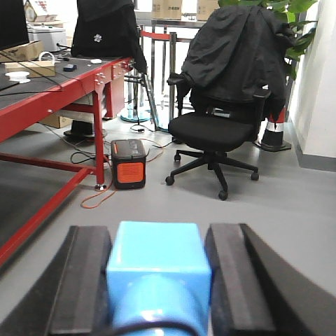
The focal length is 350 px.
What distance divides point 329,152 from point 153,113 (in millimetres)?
1436

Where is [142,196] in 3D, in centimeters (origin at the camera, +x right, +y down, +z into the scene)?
(-16.4, 18.5, 220.7)

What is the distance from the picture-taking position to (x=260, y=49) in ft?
7.258

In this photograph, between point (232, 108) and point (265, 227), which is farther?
point (232, 108)

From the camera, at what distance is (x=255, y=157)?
278.7 centimetres

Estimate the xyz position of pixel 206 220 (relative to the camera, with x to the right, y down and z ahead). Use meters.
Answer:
(0.216, 0.298, 2.008)

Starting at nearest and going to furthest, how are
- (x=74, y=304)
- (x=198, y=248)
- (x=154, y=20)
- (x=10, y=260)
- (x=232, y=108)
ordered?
(x=74, y=304) < (x=198, y=248) < (x=10, y=260) < (x=232, y=108) < (x=154, y=20)

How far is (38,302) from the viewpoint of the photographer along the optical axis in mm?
77

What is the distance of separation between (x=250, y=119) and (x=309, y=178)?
611 millimetres

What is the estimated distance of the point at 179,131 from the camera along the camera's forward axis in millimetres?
2173

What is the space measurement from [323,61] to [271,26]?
1.512 feet

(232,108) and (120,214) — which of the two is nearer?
(120,214)

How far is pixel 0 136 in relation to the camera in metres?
1.228

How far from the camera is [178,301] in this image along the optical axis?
0.273 feet

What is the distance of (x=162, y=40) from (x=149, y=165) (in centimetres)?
118.4

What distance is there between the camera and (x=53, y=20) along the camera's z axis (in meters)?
2.976

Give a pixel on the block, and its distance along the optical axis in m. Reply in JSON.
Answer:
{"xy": [157, 263], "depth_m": 0.092}

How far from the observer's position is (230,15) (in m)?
2.249
